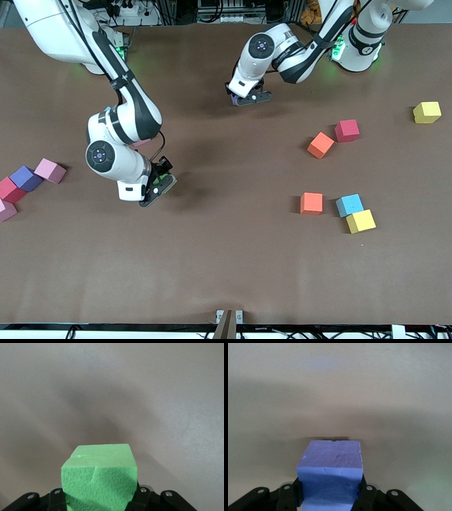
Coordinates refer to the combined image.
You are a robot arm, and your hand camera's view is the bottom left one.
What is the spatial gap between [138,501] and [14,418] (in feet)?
0.937

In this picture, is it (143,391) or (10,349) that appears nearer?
(143,391)

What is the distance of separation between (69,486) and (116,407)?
14.4cm

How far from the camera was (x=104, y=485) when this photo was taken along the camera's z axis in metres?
0.108

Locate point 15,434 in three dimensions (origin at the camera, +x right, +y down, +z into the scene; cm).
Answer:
(-19.9, 1.5, 27.4)

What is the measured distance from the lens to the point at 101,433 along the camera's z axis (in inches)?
9.16

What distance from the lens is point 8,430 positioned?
27.7 cm

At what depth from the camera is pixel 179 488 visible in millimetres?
216

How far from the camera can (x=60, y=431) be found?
9.87 inches

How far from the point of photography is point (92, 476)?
0.107 m

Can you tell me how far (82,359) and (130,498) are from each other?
8.42 inches

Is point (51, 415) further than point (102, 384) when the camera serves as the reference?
Yes

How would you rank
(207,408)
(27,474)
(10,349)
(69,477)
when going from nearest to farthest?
(69,477) → (207,408) → (10,349) → (27,474)

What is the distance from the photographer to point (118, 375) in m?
0.213

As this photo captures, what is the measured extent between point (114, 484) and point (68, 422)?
0.168 metres

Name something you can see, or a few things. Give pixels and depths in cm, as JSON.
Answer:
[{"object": "green block", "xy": [100, 472], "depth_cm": 10.7}]

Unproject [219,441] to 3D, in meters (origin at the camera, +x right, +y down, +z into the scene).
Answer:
(0.154, 0.020, 0.194)

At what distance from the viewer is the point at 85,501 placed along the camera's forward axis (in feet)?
0.360
